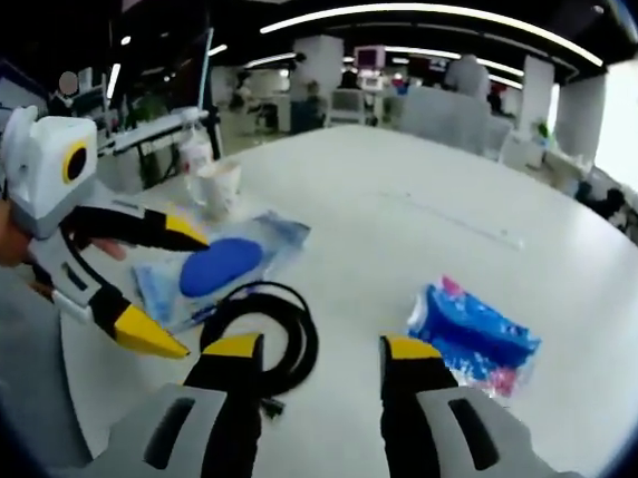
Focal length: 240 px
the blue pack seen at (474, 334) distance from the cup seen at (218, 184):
35.1 cm
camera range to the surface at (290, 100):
330.6 cm
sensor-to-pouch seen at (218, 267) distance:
25.4 cm
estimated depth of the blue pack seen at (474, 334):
16.1 cm
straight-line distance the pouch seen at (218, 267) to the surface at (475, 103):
124.2 cm
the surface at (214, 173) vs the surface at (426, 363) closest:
the surface at (426, 363)
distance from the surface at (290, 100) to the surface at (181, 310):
386.2 cm
